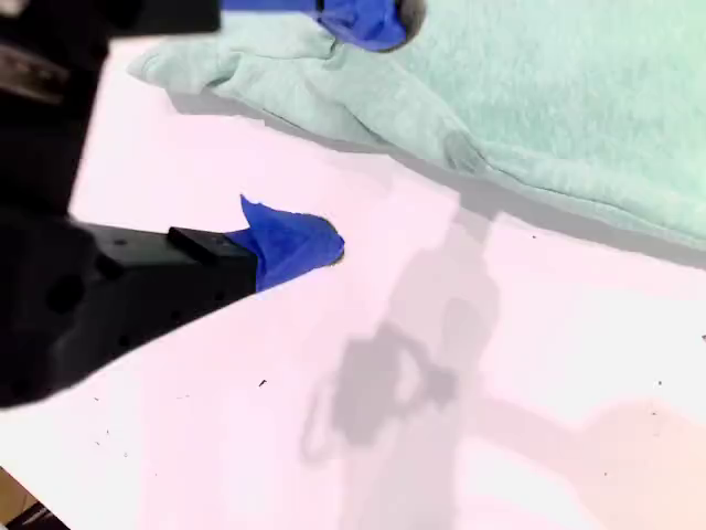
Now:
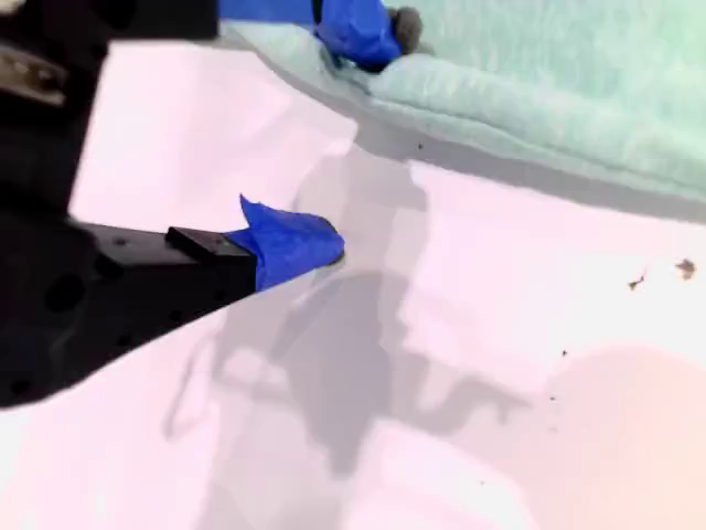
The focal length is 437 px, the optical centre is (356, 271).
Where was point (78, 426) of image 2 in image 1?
[226, 442]
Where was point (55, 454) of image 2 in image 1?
[210, 465]
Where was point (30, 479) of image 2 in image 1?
[191, 486]
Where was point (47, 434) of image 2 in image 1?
[198, 450]
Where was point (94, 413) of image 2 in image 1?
[238, 430]
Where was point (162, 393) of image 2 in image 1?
[299, 409]
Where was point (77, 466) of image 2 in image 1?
[233, 473]
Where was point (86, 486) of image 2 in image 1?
[246, 488]
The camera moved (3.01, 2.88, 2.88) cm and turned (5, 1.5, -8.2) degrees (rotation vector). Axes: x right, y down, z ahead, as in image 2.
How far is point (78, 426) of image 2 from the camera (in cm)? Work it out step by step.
Match in image 1: (226, 442)
Lens distortion: small
With the camera's turn undone = (226, 442) rotated by (-5, -1.5, 8.2) degrees = (181, 467)
Disparity in x = 181 - 78 = 103 px
Pixels from centre = 181 - 356 = -175 px
Depth = (focal length * move right - pixels from centre * move ahead) / disparity = (437 * 3.01 - (-175) * 2.88) / 103 = (1315.37 - (-504)) / 103 = 1819.37 / 103 = 17.7 cm
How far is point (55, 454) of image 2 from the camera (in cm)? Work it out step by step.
Match in image 1: (210, 465)
Lens distortion: small
With the camera's turn undone = (210, 465) rotated by (-5, -1.5, 8.2) degrees = (160, 489)
Disparity in x = 160 - 55 = 105 px
Pixels from centre = 160 - 356 = -196 px
Depth = (focal length * move right - pixels from centre * move ahead) / disparity = (437 * 3.01 - (-196) * 2.88) / 105 = (1315.37 - (-564.48)) / 105 = 1879.85 / 105 = 17.9 cm
